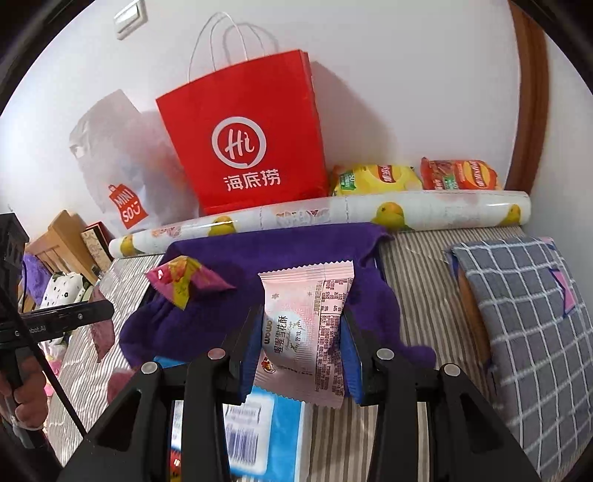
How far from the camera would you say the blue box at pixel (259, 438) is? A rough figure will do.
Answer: 12 centimeters
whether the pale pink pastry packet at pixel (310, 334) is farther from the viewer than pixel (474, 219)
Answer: no
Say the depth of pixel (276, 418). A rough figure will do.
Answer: 13 centimeters
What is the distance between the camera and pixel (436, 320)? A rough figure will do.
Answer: 22 centimeters
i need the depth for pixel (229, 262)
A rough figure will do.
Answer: 33 centimeters
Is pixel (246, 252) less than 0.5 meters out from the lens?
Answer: yes
